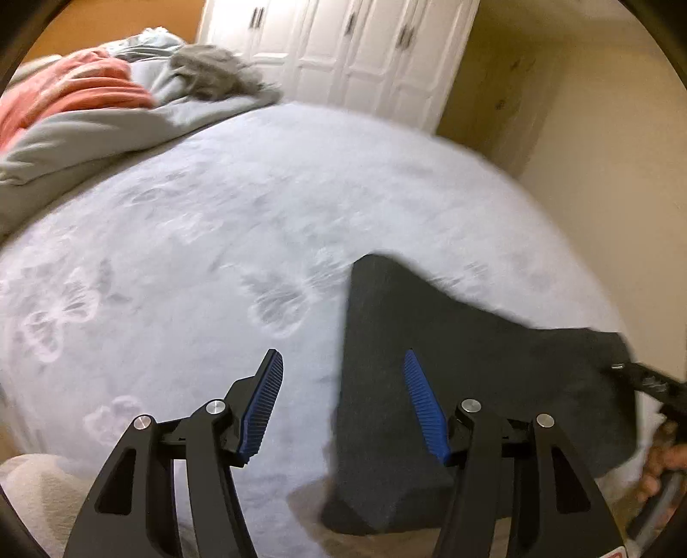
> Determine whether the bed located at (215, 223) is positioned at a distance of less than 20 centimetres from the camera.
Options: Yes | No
No
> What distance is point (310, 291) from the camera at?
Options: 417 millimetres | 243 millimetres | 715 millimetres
243 millimetres
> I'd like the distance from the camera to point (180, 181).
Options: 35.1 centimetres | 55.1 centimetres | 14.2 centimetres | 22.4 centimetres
35.1 centimetres
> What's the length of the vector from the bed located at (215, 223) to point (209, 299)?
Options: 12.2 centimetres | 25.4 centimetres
12.2 centimetres
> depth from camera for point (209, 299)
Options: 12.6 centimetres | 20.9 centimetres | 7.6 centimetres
20.9 centimetres
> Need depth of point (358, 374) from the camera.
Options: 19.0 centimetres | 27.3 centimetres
19.0 centimetres
